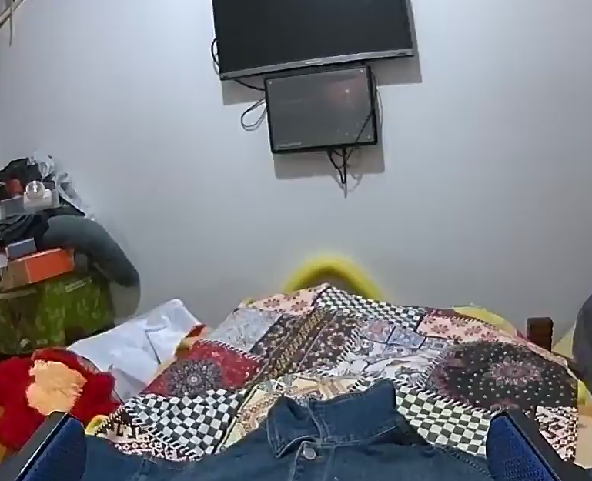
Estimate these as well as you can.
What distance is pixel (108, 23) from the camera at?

186.6 cm

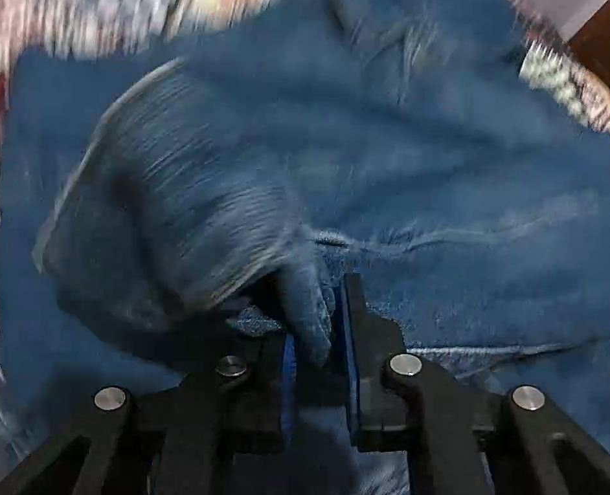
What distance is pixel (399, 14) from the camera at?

22.4 cm

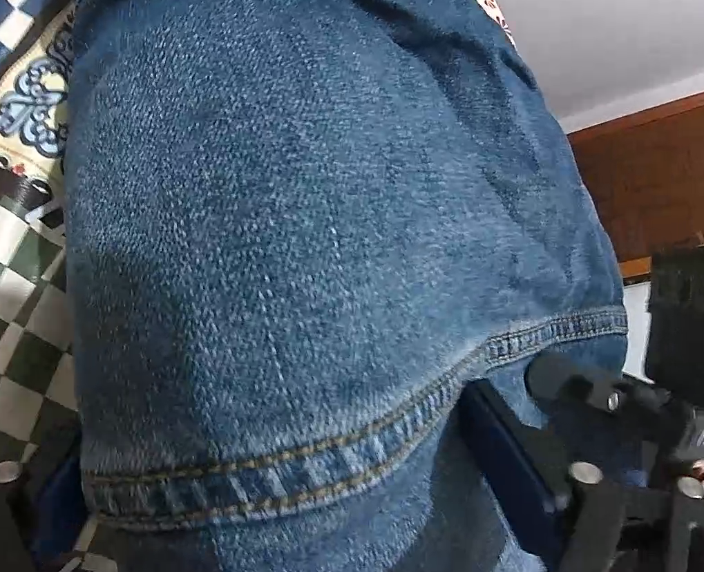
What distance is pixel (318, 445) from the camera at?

6.8 cm

